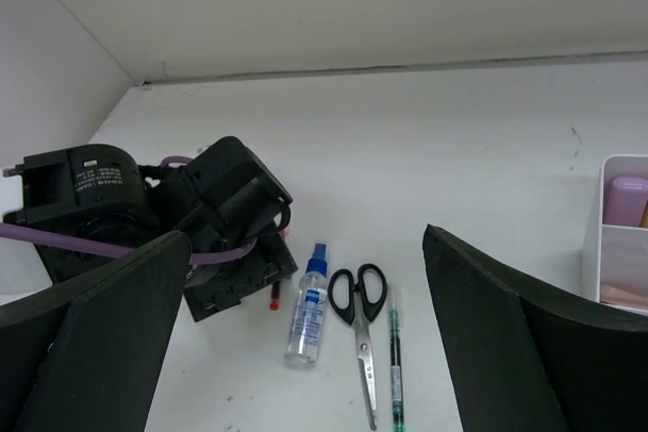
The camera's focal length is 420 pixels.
Starting from the centre of the picture, which direction leads toward the organizer at column 619, row 258, right or left?
1) right 2) left
1

In an image editor, if I drag the gripper horizontally until it overlaps the scissors, which direction, right or left, do I drag?
1) right 2) left
1

